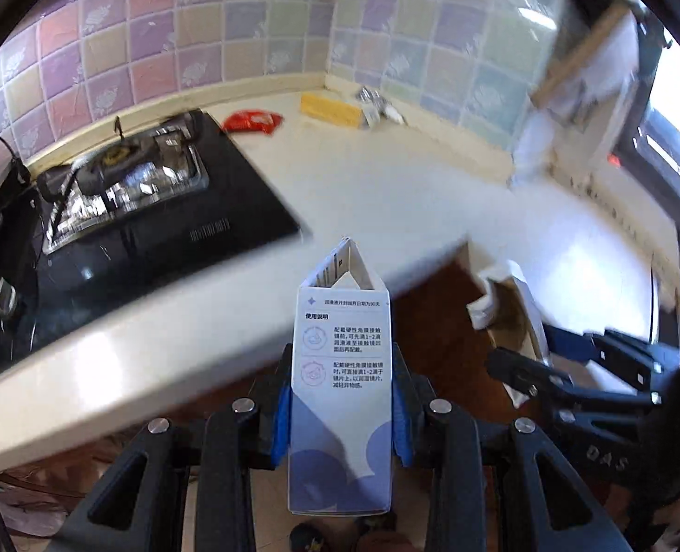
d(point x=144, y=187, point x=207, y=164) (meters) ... 0.09
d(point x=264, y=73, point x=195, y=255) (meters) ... 0.55
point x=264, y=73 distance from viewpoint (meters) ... 0.52
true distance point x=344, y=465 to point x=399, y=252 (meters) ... 0.20
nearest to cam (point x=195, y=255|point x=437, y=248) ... point x=195, y=255
